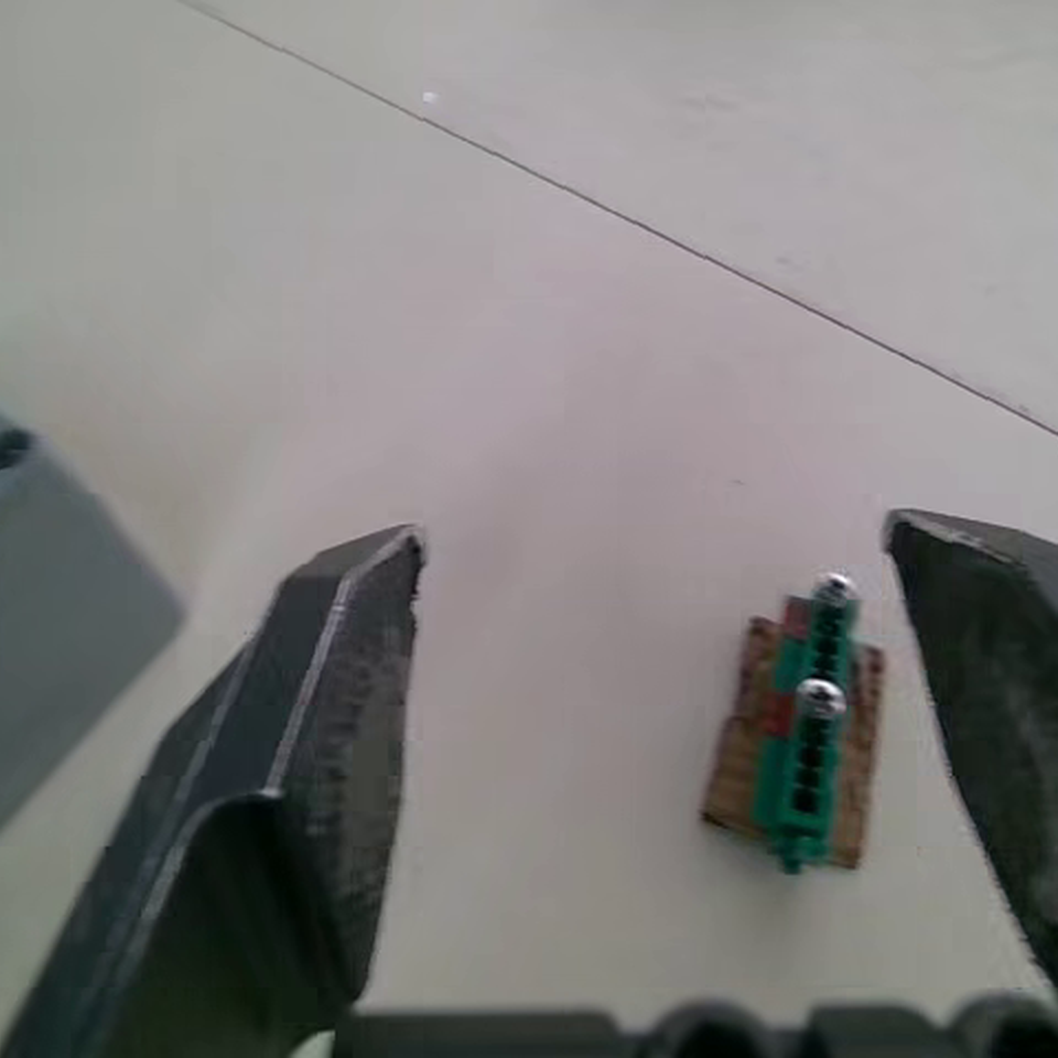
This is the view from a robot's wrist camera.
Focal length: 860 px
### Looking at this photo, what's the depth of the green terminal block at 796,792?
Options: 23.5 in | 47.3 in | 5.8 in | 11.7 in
5.8 in

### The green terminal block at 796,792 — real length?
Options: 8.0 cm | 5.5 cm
5.5 cm

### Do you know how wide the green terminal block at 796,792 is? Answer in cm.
1.4 cm

